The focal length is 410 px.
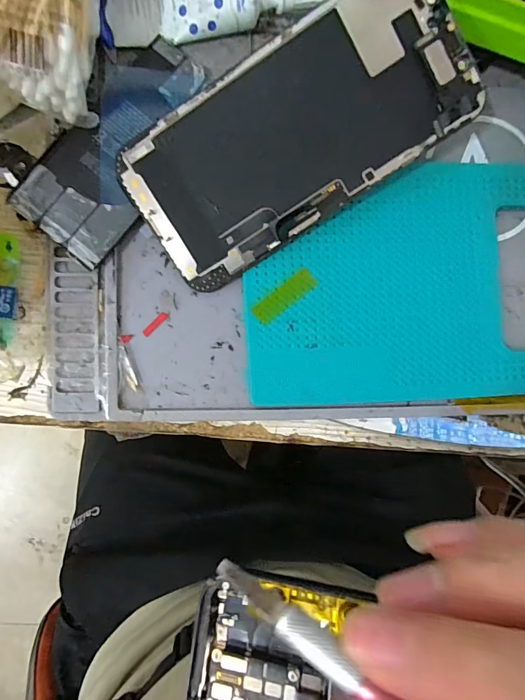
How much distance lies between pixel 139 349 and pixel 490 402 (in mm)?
167

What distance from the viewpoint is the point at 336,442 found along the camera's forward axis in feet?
0.652

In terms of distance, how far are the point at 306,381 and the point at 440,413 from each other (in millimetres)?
66

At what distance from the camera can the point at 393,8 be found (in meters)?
0.172

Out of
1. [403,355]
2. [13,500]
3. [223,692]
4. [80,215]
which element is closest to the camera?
[223,692]

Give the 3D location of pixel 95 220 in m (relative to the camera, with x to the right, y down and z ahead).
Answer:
(-0.071, -0.054, 0.174)

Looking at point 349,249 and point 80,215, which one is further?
point 349,249

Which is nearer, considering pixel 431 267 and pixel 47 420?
pixel 47 420

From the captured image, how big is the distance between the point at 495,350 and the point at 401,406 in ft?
0.170

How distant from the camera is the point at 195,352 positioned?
0.185m

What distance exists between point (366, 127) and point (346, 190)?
0.026 metres

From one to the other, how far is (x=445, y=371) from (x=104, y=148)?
18.1 cm

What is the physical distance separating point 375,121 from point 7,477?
965mm

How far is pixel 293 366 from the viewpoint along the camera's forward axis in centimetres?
18.7

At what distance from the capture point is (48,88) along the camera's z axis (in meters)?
0.162

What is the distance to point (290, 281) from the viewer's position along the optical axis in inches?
7.45

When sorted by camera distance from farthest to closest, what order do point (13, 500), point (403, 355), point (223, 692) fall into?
point (13, 500) → point (403, 355) → point (223, 692)

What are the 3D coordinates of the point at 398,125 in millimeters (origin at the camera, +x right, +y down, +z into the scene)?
(55, -92, 179)

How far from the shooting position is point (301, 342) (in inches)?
7.39

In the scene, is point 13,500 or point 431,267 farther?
point 13,500

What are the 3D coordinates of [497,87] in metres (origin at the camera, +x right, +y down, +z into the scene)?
(0.115, -0.129, 0.220)

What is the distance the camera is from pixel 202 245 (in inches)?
7.12

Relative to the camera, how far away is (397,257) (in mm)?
199
